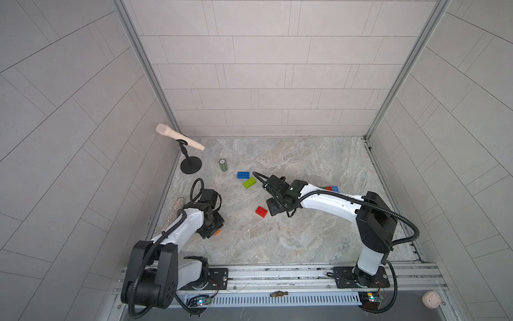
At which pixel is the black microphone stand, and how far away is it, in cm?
(191, 165), 105.7 cm
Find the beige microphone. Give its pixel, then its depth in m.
(164, 129), 0.843 m
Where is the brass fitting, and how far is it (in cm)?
(278, 294), 69.6 cm
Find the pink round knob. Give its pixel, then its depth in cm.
(431, 300), 67.2 cm
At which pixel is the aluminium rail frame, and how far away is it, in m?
(249, 285), 0.724 m
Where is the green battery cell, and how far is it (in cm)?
(222, 163), 101.1 cm
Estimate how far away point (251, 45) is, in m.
0.845
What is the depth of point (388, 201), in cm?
95.9
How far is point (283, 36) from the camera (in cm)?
82.0
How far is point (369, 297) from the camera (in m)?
0.704
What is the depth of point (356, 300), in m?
0.698
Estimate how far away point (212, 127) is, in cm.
119.9
